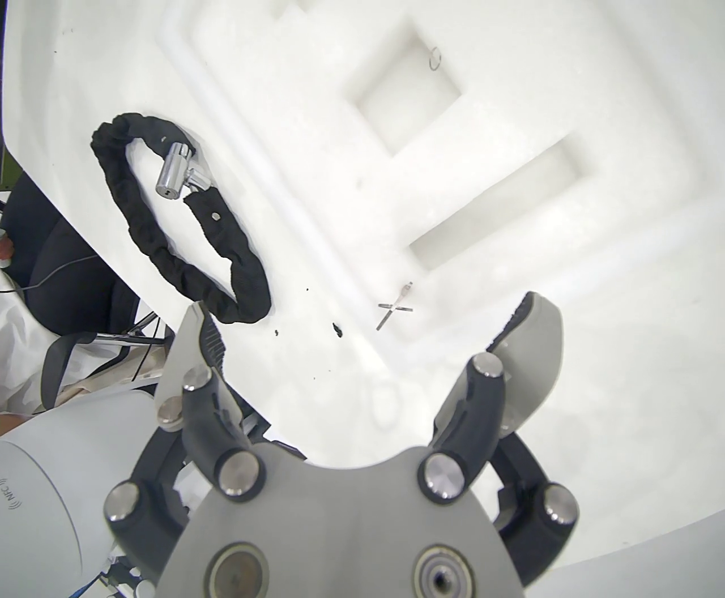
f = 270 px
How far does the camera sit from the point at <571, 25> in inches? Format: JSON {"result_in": 4.1}
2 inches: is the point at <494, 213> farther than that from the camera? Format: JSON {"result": true}
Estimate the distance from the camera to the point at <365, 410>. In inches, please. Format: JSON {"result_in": 10.7}
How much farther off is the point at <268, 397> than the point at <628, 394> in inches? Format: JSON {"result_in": 6.1}
